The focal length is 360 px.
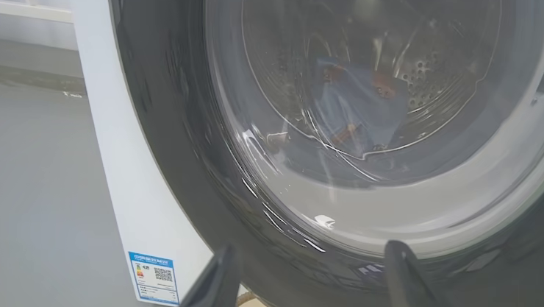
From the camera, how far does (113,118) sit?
42.8cm

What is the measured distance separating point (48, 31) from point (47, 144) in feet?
1.445

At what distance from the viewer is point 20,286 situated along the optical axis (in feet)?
2.078

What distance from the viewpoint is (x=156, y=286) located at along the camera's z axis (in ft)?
1.832

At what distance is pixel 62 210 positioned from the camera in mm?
793

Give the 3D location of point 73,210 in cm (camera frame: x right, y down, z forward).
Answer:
(-40.9, 12.0, 79.7)

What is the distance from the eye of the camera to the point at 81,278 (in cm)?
65.7

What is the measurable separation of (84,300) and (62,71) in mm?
769

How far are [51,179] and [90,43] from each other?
59.8 cm

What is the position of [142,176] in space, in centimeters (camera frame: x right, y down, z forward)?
(-15.4, 2.9, 45.9)

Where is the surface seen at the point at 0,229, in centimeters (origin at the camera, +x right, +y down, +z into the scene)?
(-52.1, 14.8, 74.4)

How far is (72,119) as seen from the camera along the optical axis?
1078 mm

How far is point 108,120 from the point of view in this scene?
0.430m

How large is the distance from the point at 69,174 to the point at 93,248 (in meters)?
0.251

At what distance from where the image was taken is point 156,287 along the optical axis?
0.558 meters

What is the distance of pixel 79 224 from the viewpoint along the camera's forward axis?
30.02 inches
